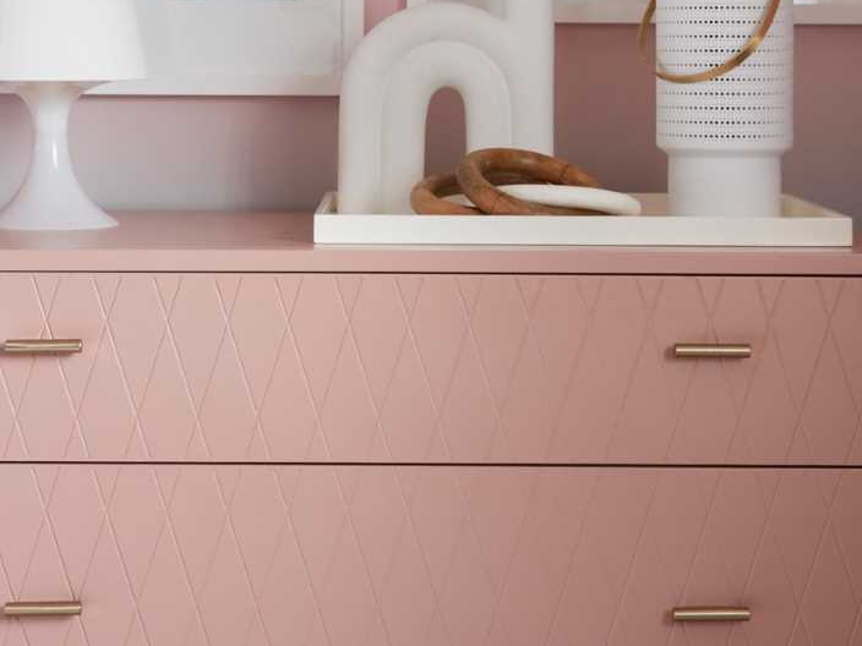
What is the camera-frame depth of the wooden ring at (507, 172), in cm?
199.5
